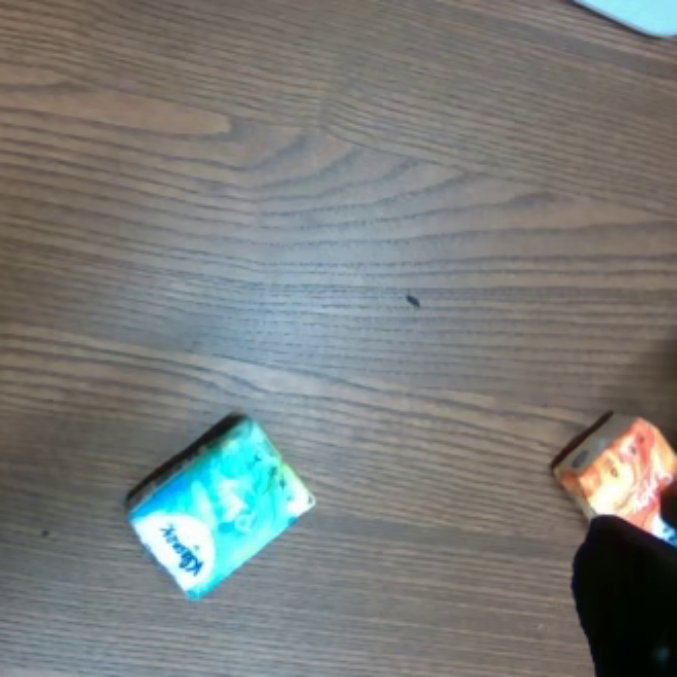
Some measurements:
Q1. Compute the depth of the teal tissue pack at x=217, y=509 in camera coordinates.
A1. 310 millimeters

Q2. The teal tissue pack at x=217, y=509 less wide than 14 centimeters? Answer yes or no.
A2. yes

